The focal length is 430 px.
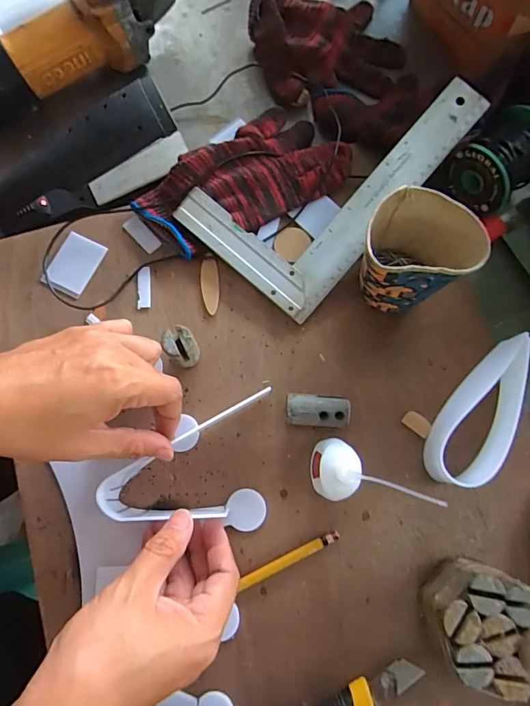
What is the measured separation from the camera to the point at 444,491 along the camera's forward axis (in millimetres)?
349

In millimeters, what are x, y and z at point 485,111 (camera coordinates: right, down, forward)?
(195, -214, 380)

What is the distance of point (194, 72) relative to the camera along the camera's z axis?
0.461 meters

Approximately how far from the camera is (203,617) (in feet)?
0.846

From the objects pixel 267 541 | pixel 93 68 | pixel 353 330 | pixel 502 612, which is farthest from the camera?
pixel 93 68

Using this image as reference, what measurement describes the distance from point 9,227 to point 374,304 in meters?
0.342

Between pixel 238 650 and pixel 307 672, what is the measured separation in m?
0.054

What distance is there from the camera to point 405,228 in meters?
0.344

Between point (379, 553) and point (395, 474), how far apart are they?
0.062 meters

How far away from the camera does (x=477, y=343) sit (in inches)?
15.21

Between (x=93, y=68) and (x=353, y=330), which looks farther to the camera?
(x=93, y=68)

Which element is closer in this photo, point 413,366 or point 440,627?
point 440,627

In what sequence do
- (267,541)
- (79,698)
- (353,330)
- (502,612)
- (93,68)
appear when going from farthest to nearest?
1. (93,68)
2. (353,330)
3. (267,541)
4. (502,612)
5. (79,698)

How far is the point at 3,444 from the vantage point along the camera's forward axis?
24.7 centimetres

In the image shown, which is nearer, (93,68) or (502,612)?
(502,612)

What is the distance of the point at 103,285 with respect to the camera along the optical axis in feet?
1.273

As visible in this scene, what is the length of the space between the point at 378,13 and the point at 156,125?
1.047 ft

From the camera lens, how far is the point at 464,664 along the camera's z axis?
0.277 metres

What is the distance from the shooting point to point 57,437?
9.99 inches

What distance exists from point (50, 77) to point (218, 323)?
29.4cm

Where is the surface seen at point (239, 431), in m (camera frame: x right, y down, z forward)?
(-0.022, 0.066, 0.360)

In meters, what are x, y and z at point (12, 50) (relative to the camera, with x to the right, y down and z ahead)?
(-0.232, -0.277, 0.393)

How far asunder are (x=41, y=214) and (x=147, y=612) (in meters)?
0.350
